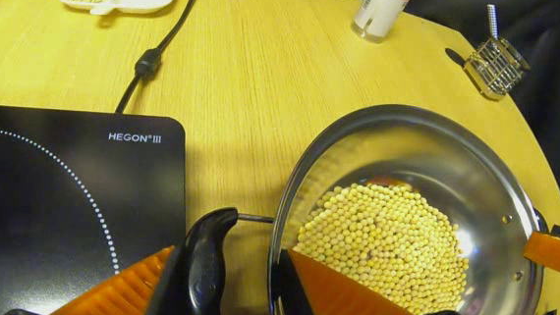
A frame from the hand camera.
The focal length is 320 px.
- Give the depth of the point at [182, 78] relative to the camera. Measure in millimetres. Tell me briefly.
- 277 mm.
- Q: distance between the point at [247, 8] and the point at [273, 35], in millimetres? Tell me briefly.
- It comes to 74 mm.
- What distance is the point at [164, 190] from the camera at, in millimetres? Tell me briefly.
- Depth: 161 mm.
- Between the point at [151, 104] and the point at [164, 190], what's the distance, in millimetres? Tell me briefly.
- About 123 mm, straight-line.
